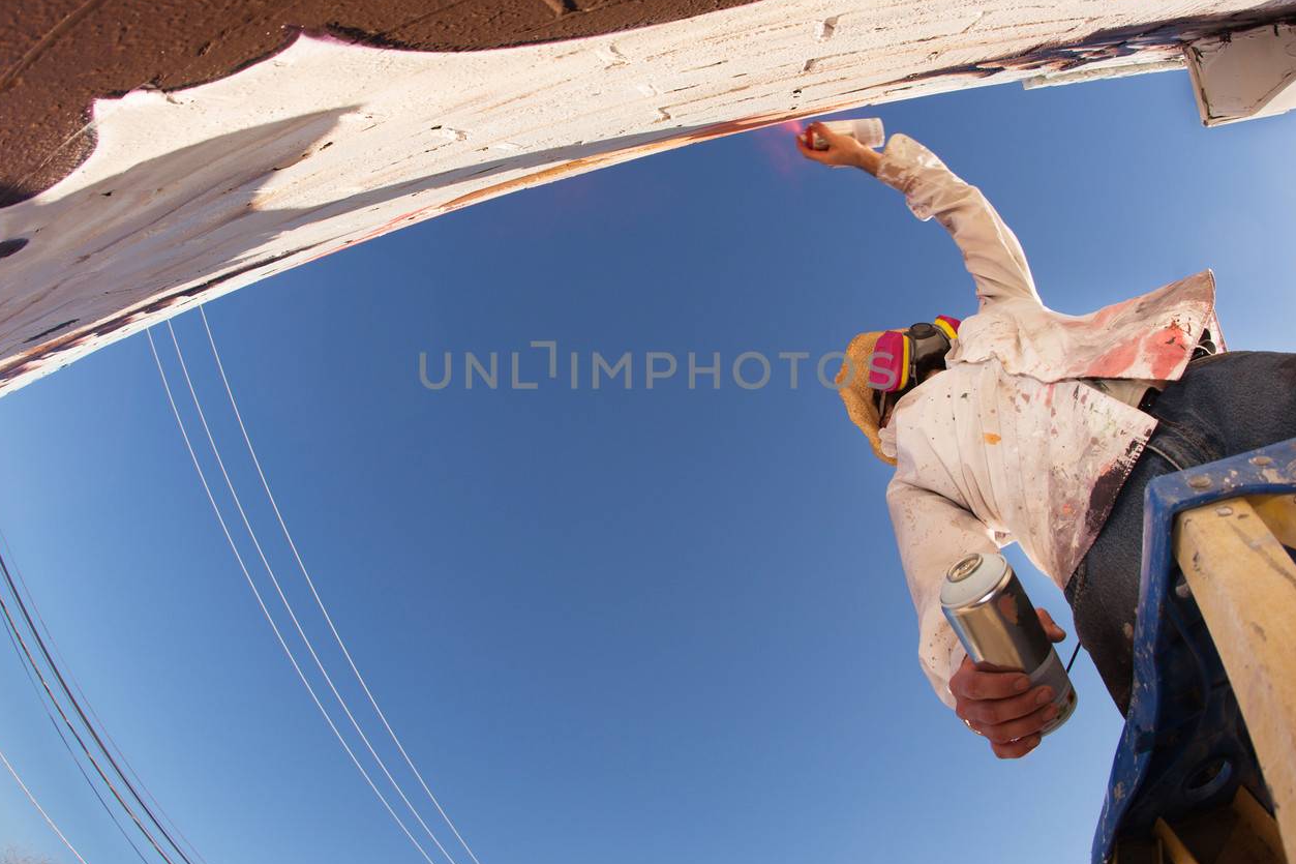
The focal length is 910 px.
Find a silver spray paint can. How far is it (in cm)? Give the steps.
Position in the image: (1005, 627)
Endpoints: (956, 562), (1072, 715)
Apparent size = sqrt((1072 - 956)^2 + (715 - 562)^2) = 192 px
Actual size: about 18.8 cm
Distance = focal length * actual size / apparent size = 910 * 18.8 / 192 = 89.1 cm
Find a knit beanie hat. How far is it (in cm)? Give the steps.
Position in the image: (861, 390)
Endpoints: (854, 337), (885, 465)
Apparent size = sqrt((885 - 854)^2 + (465 - 337)^2) = 132 px
Actual size: about 21.0 cm
Distance = focal length * actual size / apparent size = 910 * 21.0 / 132 = 144.8 cm
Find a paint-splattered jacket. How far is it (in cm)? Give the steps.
Position in the image: (1022, 409)
Endpoints: (947, 702), (1001, 219)
Apparent size = sqrt((1001 - 947)^2 + (702 - 219)^2) = 486 px
Actual size: about 60.4 cm
Distance = focal length * actual size / apparent size = 910 * 60.4 / 486 = 113.1 cm
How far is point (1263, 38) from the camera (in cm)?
153.7
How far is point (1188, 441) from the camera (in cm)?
97.2
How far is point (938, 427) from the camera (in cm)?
122.1
